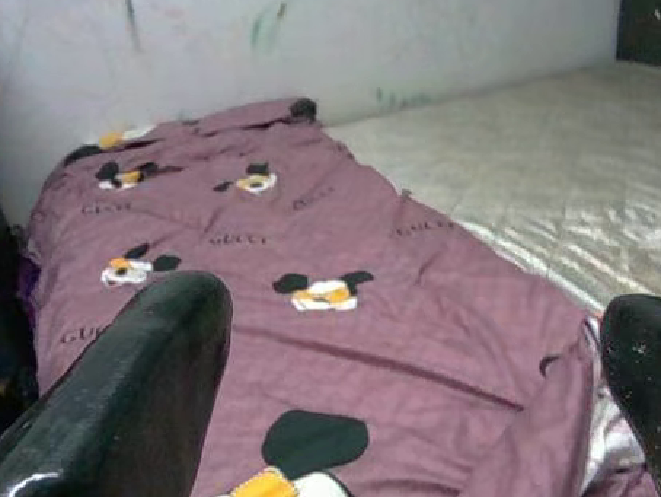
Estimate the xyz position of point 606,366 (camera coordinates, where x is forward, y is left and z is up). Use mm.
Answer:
(99, -48, -21)

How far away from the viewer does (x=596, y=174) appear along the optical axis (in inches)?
44.56

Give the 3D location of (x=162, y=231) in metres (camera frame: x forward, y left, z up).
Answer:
(1.074, 0.295, 0.030)

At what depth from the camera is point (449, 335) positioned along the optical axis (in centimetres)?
70.9

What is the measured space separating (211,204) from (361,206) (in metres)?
0.293

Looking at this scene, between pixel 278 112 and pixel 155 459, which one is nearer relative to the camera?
pixel 155 459

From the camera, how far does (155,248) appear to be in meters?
1.030

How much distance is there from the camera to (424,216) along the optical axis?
1005 millimetres

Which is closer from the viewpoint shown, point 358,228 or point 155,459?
point 155,459

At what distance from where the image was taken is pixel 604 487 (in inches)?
18.97

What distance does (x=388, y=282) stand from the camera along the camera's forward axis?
32.92 inches

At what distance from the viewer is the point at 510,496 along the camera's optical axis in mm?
436

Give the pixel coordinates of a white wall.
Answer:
(289,8)

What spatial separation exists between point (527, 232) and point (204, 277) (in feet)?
3.026

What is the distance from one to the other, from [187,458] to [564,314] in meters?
0.678

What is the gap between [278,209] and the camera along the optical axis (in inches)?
43.35

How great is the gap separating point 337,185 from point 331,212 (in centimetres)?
11.4

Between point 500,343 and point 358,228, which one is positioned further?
point 358,228
